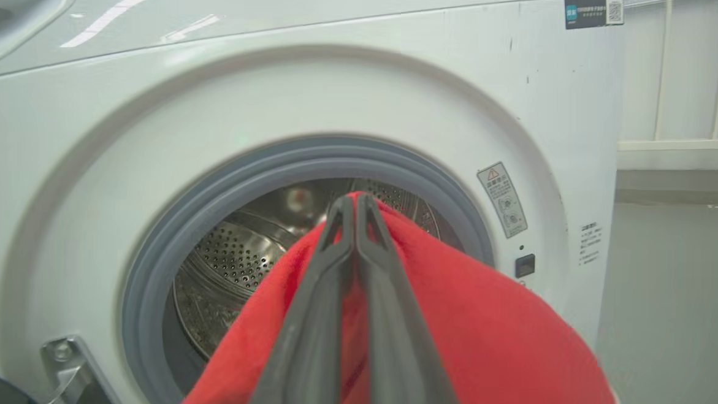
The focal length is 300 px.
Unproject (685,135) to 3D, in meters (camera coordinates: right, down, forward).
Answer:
(1.588, -0.320, 1.377)

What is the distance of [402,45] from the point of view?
204mm

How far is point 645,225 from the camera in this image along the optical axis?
1160mm

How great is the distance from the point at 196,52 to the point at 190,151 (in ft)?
0.219

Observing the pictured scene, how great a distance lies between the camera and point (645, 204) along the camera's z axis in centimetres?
130.7

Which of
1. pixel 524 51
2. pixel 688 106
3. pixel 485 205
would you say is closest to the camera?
pixel 524 51

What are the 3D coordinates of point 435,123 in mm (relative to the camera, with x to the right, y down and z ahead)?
(62, -64, 245)

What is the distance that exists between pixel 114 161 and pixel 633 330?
1.090m

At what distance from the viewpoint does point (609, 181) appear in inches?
11.44

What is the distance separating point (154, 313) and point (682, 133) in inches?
83.25

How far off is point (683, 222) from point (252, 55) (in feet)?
5.368

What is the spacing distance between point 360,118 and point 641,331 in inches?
37.92

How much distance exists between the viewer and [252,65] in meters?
0.191

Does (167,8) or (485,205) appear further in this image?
(485,205)

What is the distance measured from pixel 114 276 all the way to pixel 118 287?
10mm

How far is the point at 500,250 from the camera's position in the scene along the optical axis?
308mm

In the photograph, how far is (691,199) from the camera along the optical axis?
122.0 cm

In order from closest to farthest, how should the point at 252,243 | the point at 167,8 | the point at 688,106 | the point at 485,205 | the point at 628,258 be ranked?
the point at 167,8 → the point at 485,205 → the point at 252,243 → the point at 628,258 → the point at 688,106

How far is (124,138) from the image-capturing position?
0.639 ft

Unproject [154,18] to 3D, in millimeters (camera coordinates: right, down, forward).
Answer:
(-119, -107, 167)

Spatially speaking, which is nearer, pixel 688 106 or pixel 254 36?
pixel 254 36

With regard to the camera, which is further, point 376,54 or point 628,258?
point 628,258

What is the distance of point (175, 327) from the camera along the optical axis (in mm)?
286
